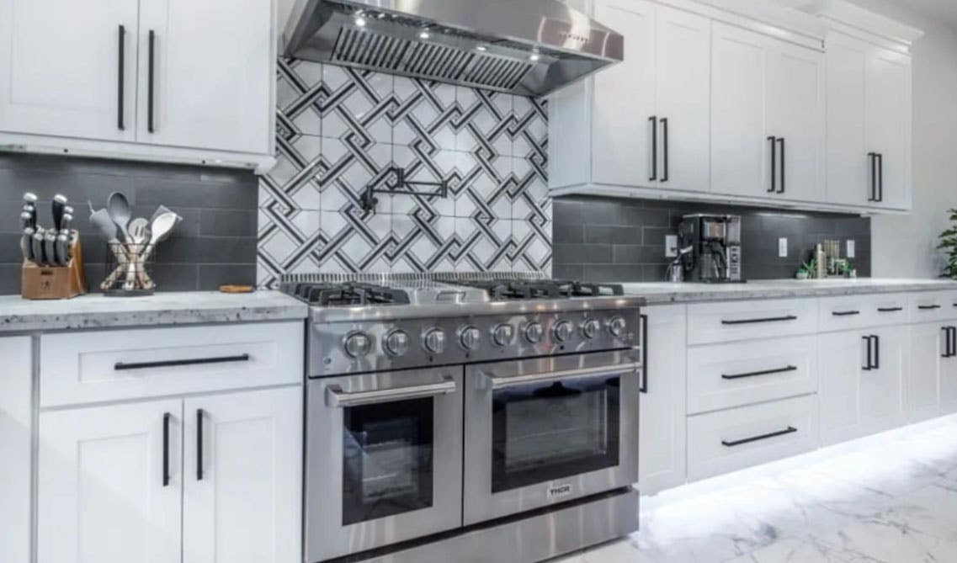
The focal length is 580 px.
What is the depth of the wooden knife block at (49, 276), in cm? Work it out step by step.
Edge pixels: (76, 231), (76, 296)
True size ~ 18.3 cm
Size in the image = 296 - 231 = 65 px
Depth = focal length * true size / size in the image = 580 * 18.3 / 65 = 163.3 cm
